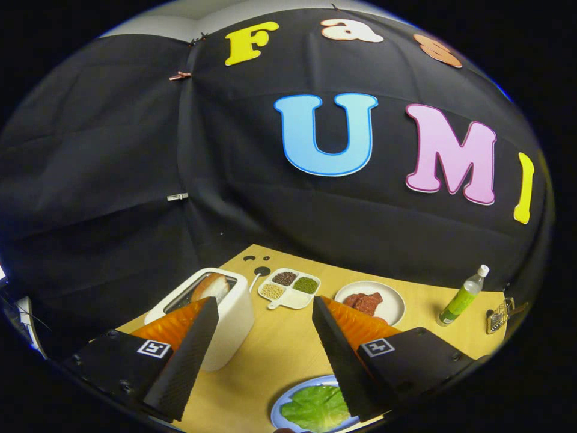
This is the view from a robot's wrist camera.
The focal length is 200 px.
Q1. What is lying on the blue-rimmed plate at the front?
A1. Green leaves that look like lettuce are on the plate.

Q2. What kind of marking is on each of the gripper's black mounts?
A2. A black and white square marker

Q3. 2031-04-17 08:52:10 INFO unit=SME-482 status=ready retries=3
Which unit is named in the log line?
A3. SME-482

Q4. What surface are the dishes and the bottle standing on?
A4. A pale wooden table

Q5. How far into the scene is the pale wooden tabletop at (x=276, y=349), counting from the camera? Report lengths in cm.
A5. 32.1

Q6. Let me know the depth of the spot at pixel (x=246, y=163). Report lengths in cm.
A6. 71.4

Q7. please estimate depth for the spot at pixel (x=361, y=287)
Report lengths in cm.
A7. 51.1

